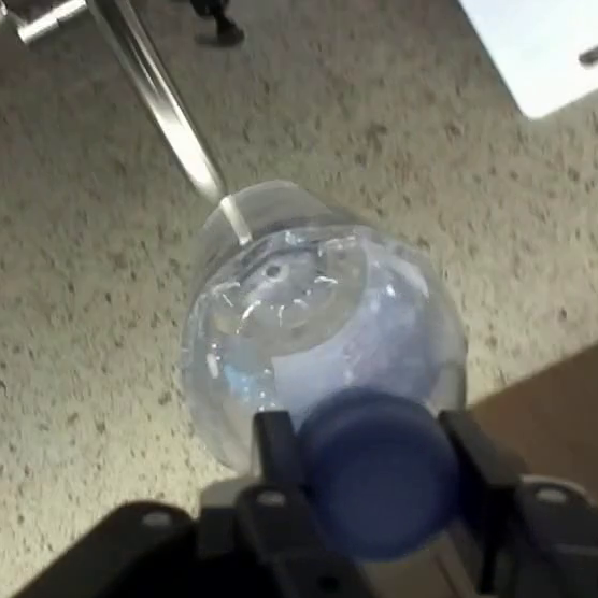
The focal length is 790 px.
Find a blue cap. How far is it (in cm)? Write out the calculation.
Position in the image: (378, 453)
Endpoints: (365, 389), (400, 556)
Apparent span = sqrt((400 - 365)^2 + (556 - 389)^2) = 171 px
True span: about 3.3 cm
Depth = focal length * true span / apparent span = 790 * 3.3 / 171 = 15.2 cm
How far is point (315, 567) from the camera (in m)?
0.101
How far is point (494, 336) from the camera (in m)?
1.156
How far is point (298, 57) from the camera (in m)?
1.218
